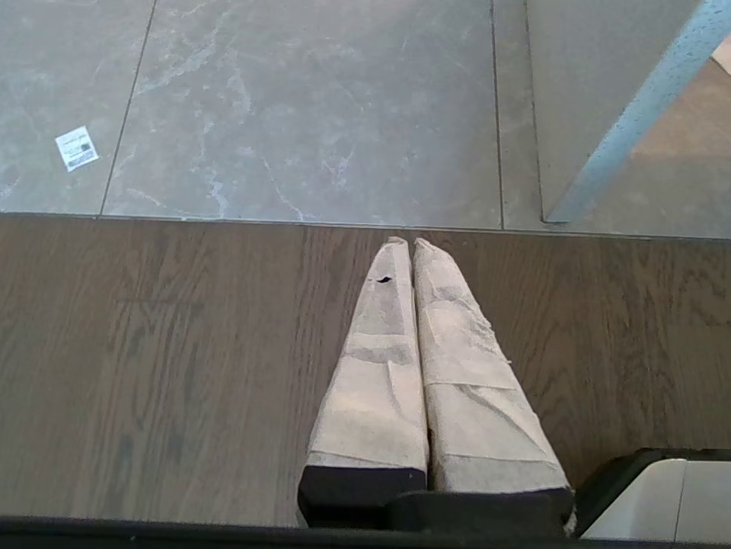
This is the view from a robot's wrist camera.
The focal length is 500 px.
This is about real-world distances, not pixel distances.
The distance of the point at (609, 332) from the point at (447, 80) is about 501 millimetres.
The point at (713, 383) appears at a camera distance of 687 millimetres.
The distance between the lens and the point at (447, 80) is 874 millimetres.
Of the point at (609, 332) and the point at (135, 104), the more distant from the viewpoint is the point at (135, 104).
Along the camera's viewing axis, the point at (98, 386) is 689 millimetres out.
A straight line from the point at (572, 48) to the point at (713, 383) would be 504 millimetres long.
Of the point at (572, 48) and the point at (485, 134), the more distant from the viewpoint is the point at (485, 134).
